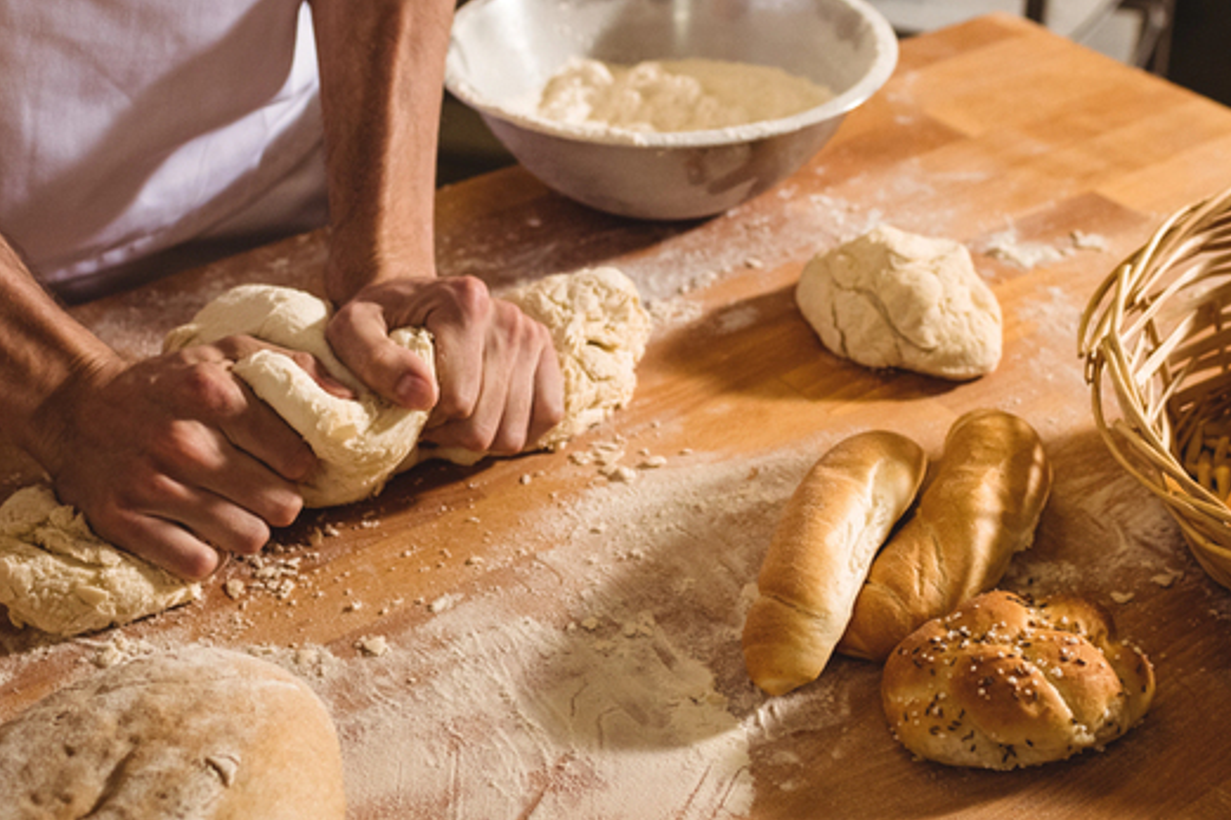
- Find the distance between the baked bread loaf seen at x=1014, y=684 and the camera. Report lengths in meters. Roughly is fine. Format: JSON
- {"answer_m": 0.84}
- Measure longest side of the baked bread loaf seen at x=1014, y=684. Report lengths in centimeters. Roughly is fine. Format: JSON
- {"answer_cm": 13}
